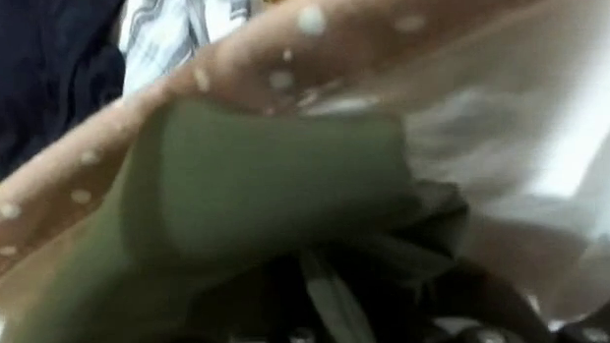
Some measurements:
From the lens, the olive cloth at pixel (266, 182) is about 113 millimetres away.
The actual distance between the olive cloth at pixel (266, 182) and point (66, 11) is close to 470 millimetres.
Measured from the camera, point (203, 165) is 112 millimetres away.
